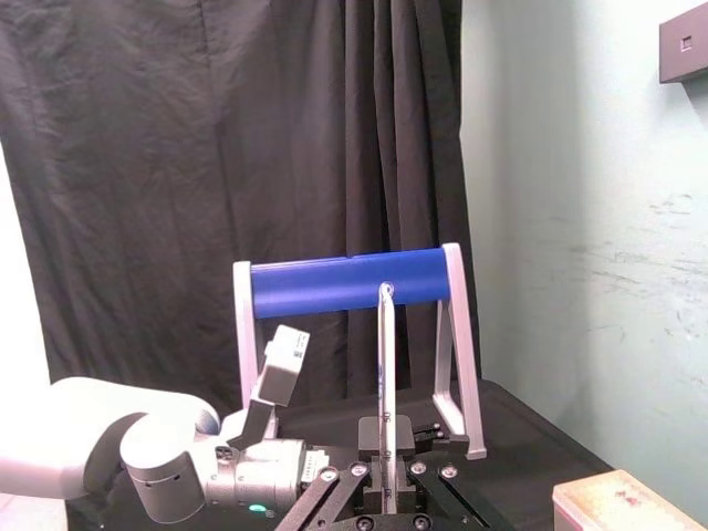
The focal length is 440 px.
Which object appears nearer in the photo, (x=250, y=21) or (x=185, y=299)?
(x=250, y=21)

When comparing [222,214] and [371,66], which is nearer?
[371,66]

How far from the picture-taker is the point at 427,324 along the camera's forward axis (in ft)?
3.108

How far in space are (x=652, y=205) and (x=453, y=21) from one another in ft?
1.917

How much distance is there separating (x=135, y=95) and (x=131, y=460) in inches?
47.13

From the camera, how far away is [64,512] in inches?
54.23

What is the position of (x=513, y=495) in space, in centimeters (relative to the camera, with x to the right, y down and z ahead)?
(17.9, 25.6, 49.7)

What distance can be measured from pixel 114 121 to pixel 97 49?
0.676 feet

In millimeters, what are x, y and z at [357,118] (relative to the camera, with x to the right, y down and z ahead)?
(-1, -375, 1060)

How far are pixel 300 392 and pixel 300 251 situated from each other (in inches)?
15.48

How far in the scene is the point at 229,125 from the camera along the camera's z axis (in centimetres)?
121.0

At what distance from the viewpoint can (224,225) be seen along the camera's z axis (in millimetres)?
1249

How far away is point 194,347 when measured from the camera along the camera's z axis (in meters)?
1.303

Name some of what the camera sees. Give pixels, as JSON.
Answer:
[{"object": "thermometer", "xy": [386, 366]}]

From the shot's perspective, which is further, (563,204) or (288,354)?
(563,204)

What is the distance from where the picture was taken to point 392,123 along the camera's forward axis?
0.972m

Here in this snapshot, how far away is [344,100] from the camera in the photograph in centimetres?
111.5

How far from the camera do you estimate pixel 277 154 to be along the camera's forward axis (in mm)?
1210
